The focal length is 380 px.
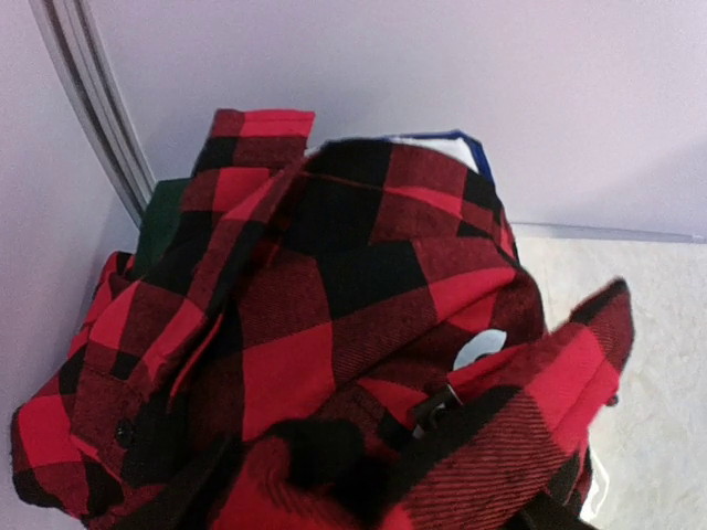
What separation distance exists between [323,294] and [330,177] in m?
0.05

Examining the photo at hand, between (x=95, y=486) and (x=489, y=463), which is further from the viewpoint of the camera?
(x=95, y=486)

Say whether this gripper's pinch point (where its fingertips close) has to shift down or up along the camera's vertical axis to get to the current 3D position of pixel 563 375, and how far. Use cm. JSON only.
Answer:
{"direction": "up", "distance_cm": 2.7}

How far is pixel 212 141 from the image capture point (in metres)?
0.18

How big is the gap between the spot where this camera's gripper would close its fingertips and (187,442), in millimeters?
72

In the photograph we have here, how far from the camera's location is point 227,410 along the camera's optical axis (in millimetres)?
130

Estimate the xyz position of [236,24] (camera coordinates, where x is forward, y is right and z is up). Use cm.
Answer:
(22.3, -8.1, 16.6)

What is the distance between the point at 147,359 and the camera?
13.7cm

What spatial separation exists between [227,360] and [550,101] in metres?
0.33

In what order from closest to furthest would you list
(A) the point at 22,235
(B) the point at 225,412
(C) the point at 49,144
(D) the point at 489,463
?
(D) the point at 489,463 → (B) the point at 225,412 → (A) the point at 22,235 → (C) the point at 49,144

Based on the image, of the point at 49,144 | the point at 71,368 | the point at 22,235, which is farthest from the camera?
the point at 49,144

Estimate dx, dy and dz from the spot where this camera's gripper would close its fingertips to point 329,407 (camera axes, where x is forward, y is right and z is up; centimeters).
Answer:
(2.9, -0.8, 0.2)

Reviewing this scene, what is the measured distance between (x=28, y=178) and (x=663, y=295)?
734mm

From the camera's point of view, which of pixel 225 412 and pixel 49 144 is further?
pixel 49 144

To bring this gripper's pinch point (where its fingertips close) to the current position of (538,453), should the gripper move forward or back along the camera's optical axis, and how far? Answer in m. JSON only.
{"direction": "back", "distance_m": 0.028}

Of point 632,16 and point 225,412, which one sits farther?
point 632,16

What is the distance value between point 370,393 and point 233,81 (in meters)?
0.26

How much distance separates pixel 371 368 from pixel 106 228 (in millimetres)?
310

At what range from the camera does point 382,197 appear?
0.16 m

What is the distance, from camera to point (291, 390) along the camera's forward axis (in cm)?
12.6

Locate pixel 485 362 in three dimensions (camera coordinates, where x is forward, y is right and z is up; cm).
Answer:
(12.9, 5.0, -3.8)

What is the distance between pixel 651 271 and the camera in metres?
0.44

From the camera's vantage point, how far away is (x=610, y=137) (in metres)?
0.32

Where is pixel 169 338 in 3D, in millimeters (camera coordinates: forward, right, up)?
(133, -71, -31)

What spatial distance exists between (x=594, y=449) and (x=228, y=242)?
415 mm

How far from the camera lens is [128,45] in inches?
8.67

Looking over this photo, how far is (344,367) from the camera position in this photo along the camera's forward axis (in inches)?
4.98
